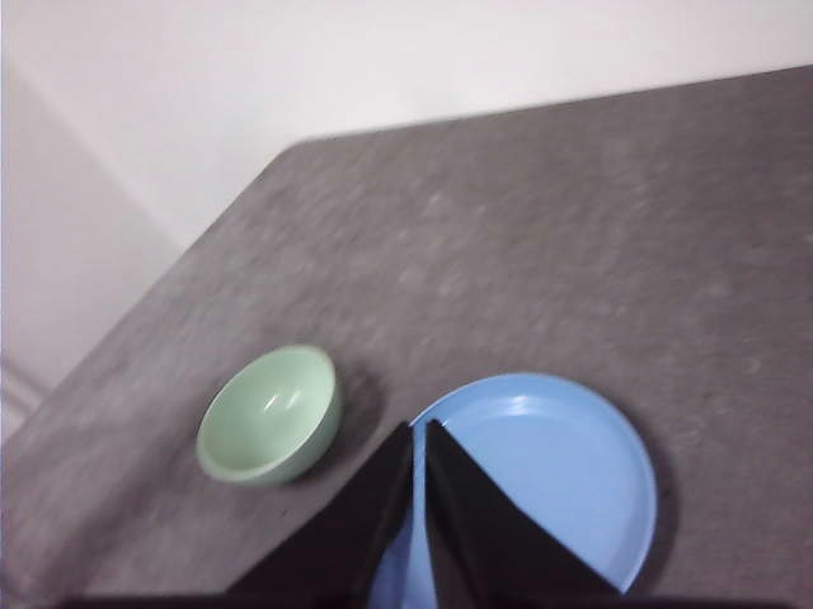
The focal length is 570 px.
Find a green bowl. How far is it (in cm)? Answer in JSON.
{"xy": [269, 424], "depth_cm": 56.4}
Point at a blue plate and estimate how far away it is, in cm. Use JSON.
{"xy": [557, 447], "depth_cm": 42.3}
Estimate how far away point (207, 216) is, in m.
1.327
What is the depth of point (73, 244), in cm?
125.4
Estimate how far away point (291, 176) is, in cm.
96.2
